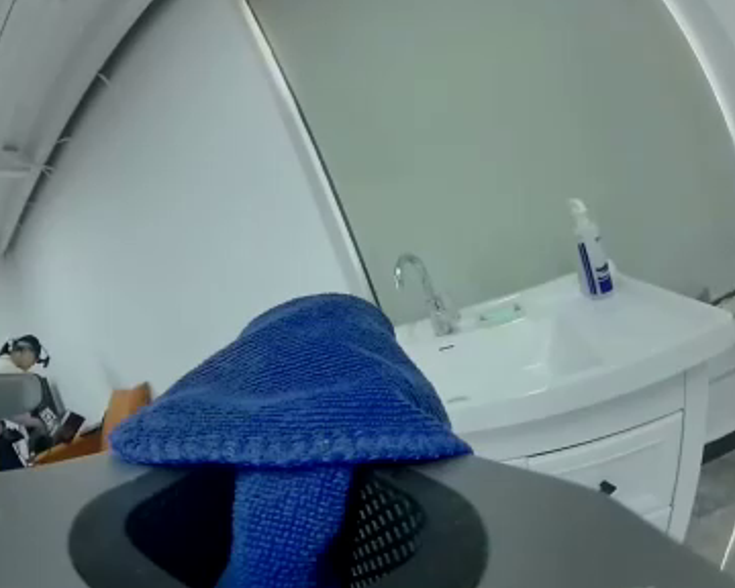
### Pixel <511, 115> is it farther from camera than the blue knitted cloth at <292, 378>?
yes

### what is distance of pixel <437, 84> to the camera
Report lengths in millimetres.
Depth: 966mm.

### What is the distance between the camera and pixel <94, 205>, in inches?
It's roughly 55.3in from the lens.

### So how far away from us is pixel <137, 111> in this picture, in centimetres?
Its depth is about 117.2cm.

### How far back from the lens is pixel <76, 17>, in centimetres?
The depth is 78.5cm.

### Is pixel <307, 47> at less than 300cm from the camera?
yes

